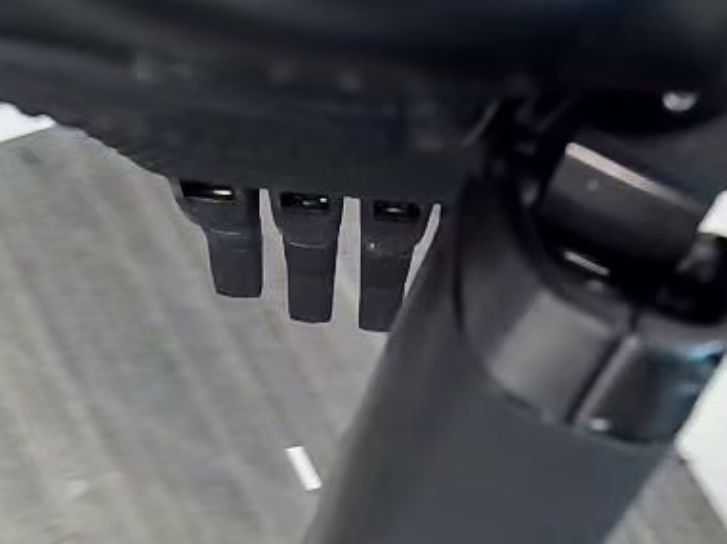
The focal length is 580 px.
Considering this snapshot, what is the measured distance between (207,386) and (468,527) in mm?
620

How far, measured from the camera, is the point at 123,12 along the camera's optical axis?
0.155 feet

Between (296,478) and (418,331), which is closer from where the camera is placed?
(418,331)

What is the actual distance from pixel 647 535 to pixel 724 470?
0.445 feet

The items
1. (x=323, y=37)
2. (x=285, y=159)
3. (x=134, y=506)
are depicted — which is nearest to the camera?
(x=323, y=37)

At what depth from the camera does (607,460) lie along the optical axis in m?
0.053

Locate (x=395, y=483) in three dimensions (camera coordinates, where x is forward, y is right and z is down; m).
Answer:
(0.064, 0.004, 0.024)

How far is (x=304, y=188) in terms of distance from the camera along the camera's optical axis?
7.9cm

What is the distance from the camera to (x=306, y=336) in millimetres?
687

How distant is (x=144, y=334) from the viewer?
2.142 feet

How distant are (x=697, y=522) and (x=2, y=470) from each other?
0.776m

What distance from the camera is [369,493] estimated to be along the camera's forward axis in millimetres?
68

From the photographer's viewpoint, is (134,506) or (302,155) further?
(134,506)

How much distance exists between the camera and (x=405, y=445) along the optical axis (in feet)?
0.204

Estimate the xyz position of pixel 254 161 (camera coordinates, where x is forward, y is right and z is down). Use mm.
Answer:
(70, -13, -13)

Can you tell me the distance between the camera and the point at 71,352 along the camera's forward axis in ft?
2.083

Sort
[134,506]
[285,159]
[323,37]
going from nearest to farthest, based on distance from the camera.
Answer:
[323,37] < [285,159] < [134,506]

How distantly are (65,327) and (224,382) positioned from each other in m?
0.174

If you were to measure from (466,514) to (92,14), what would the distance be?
5.8cm

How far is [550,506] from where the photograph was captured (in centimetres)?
5.8

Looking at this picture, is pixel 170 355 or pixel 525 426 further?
pixel 170 355

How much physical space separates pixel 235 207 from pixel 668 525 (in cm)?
73.5

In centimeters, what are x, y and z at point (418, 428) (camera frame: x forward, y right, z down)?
(6.0, 0.6, 1.7)
